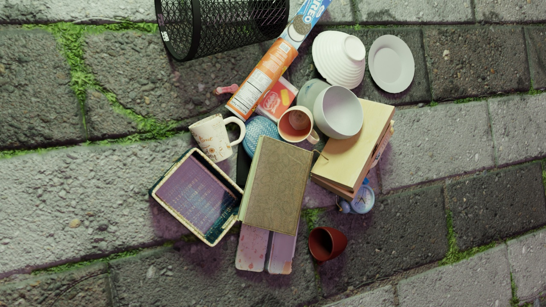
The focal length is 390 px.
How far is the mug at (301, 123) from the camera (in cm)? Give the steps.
Edge pixels: (277, 125), (313, 125)
Actual span across the line of sight ≈ 9.0 cm
Span in the image = 313 - 277 = 36 px
Distance = focal length · actual span / span in the image = 390 · 9.0 / 36 = 97.5 cm
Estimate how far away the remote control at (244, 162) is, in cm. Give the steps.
Edge pixels: (242, 142), (238, 185)
Actual span across the line of sight ≈ 10.7 cm
Span in the image = √((242 - 238)² + (185 - 142)²) = 43 px
Distance = focal length · actual span / span in the image = 390 · 10.7 / 43 = 97.0 cm
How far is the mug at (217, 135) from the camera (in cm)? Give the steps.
Edge pixels: (198, 145), (244, 123)
Actual span across the line of sight ≈ 11.8 cm
Span in the image = √((244 - 198)² + (145 - 123)²) = 51 px
Distance = focal length · actual span / span in the image = 390 · 11.8 / 51 = 90.2 cm
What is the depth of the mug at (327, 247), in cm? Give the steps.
Edge pixels: (308, 243), (347, 243)
Actual span across the line of sight ≈ 10.4 cm
Span in the image = 347 - 308 = 39 px
Distance = focal length · actual span / span in the image = 390 · 10.4 / 39 = 104.0 cm
